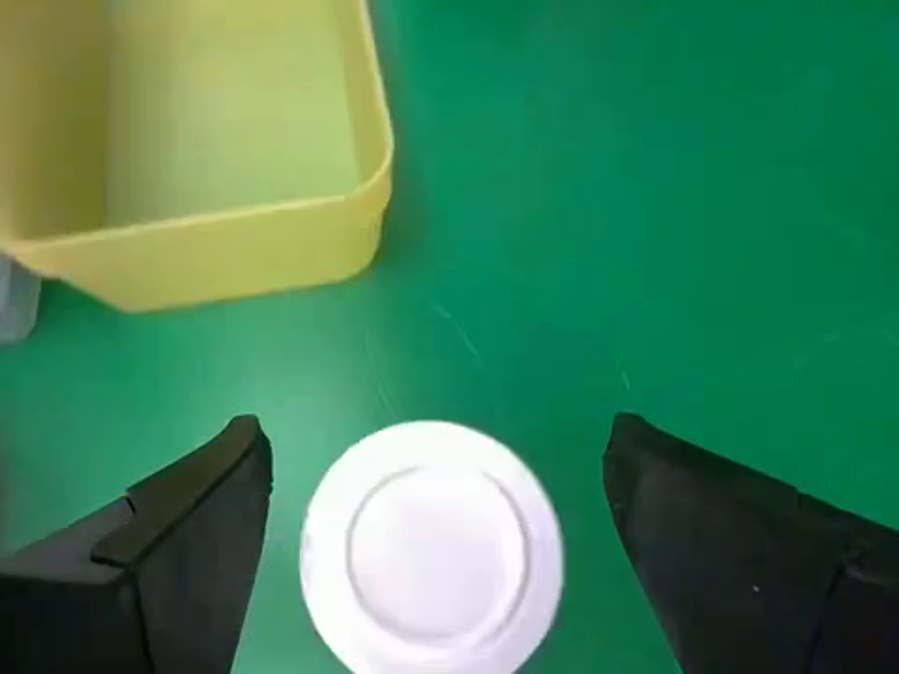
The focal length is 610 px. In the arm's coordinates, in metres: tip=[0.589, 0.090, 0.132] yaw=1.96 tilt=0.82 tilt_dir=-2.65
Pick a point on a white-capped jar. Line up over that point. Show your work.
White-capped jar: pixel (429, 549)
Spot straight below the gripper: (436, 449)
Offset right in the image ≈ -0.001 m
Offset up in the image ≈ -0.019 m
Image right, in the arm's axes = (cos(yaw), sin(yaw)) = (cos(1.96), sin(1.96)) = (-0.379, 0.925)
Image up, in the arm's axes = (-sin(yaw), cos(yaw)) = (-0.925, -0.379)
Move = offset right × image right + offset up × image up = -0.001 × (-0.379, 0.925) + (-0.019) × (-0.925, -0.379) = (0.018, 0.006) m
Goal = tip + move = (0.589, 0.090) + (0.018, 0.006) = (0.607, 0.096) m
Length of the move = √(0.018² + 0.006²) = 0.019 m
Lined up already (within 0.02 m)? 0.019 < 0.02, so yes
